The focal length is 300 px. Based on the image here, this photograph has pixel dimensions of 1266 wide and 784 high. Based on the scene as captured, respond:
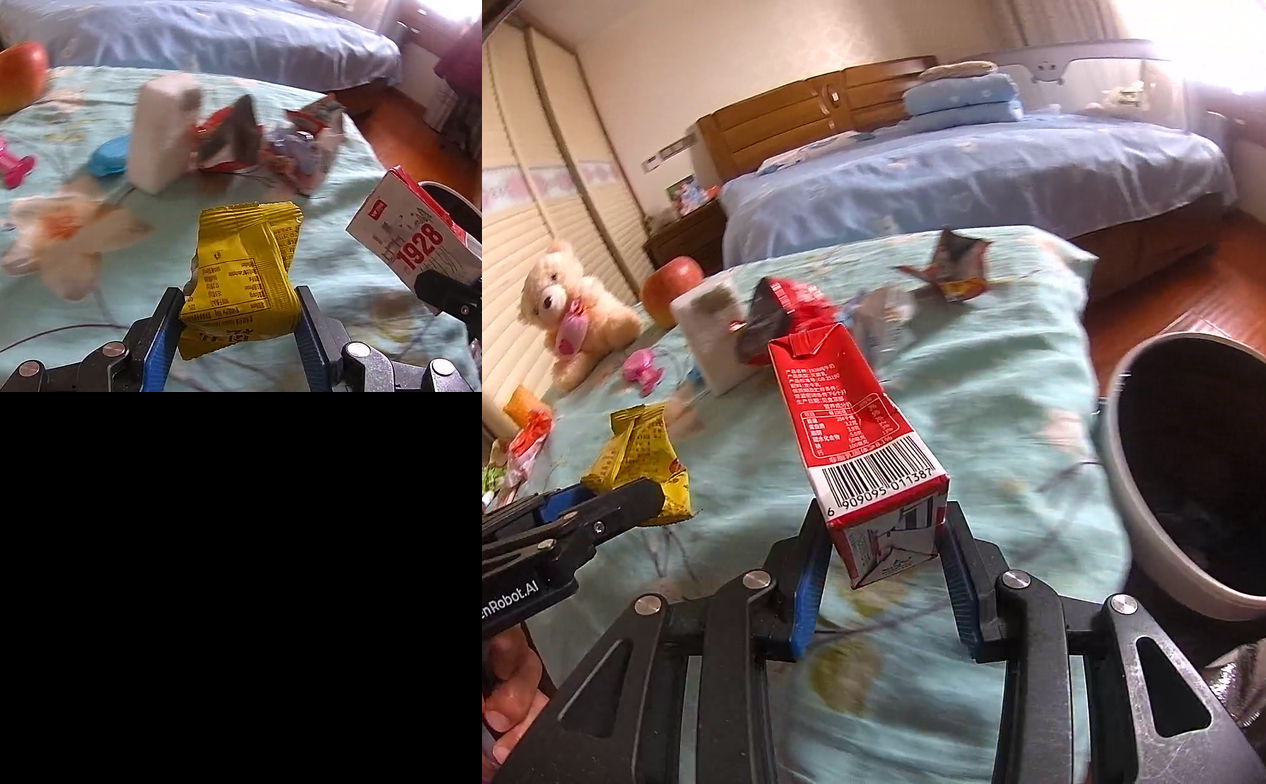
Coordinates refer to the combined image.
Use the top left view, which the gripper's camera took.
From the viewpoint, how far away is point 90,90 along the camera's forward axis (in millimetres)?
317

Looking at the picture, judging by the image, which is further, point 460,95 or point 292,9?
point 460,95

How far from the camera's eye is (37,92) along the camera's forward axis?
10.92 inches

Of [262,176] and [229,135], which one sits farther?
[262,176]

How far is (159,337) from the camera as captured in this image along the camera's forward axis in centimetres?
7.9

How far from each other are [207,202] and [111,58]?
0.351m

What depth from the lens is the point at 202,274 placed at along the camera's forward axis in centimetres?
10.0

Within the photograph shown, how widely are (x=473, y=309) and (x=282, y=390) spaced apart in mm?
107

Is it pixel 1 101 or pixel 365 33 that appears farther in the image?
pixel 365 33

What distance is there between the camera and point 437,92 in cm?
189.8

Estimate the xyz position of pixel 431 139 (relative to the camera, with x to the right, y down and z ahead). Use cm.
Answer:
(135.8, -42.8, 179.8)

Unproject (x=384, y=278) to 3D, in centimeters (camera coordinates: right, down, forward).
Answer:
(10.6, 5.9, 19.5)

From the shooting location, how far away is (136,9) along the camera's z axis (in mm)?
473

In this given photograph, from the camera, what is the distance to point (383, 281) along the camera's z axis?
0.631 ft

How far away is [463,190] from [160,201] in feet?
5.922

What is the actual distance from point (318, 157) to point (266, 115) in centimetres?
13.1

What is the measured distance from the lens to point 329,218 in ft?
0.759
